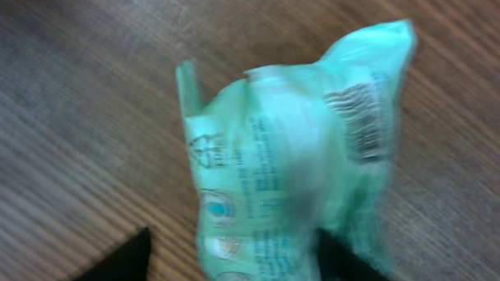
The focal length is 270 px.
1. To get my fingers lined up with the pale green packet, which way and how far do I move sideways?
Something like 0.7 inches to the right.
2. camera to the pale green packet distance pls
3.1 inches, roughly.
